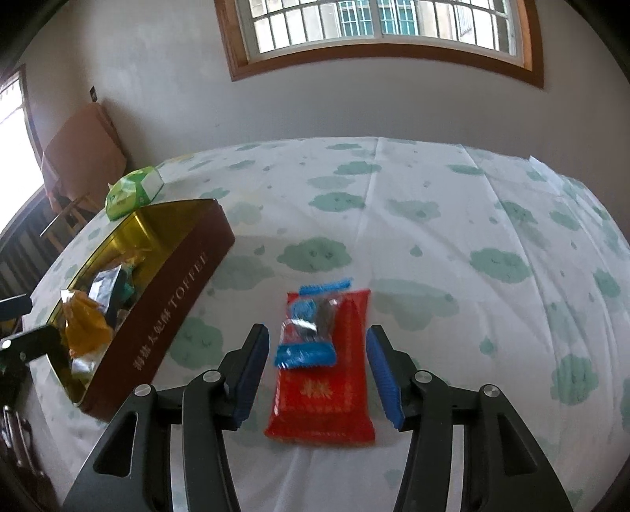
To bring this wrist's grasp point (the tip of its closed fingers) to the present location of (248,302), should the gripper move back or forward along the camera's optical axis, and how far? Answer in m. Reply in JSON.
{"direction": "forward", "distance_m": 0.065}

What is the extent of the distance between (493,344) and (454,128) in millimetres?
1081

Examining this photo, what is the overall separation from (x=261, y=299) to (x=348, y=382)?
101 mm

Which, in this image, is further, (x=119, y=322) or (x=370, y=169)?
(x=370, y=169)

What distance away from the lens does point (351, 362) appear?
132 mm

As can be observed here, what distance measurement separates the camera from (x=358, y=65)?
78.0 centimetres

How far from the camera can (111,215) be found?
15.43 inches

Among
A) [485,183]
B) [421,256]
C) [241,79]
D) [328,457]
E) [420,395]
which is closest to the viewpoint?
[420,395]

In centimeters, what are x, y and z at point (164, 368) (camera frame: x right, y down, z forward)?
(-12.2, 8.2, 15.6)

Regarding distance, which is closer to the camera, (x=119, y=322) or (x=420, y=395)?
(x=420, y=395)

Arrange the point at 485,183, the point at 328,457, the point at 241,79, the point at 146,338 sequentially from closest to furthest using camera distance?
the point at 328,457
the point at 146,338
the point at 485,183
the point at 241,79

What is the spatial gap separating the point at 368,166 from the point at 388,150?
3.44 inches

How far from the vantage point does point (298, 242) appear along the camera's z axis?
0.238 meters

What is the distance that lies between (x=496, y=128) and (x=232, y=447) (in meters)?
1.281

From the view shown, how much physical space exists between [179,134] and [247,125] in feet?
2.007

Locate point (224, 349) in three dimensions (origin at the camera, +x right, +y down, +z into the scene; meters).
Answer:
(-0.068, 0.062, 0.165)

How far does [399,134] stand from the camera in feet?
3.117

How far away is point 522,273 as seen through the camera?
0.165m

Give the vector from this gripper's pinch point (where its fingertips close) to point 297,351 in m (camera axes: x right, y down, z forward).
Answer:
(-0.011, 0.011, 0.000)

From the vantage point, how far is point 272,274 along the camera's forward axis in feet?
0.697

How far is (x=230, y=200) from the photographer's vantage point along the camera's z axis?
0.329 m

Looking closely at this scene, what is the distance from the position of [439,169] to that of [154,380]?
0.434 meters

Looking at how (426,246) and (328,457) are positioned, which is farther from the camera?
(426,246)

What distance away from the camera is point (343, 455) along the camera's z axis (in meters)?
0.105

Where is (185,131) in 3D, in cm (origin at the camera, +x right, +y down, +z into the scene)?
(-89.0, -92.4, 129.3)

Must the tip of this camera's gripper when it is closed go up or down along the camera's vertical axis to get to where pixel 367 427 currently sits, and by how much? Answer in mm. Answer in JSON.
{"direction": "down", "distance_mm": 49}

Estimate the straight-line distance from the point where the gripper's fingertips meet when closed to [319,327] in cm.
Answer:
0.8
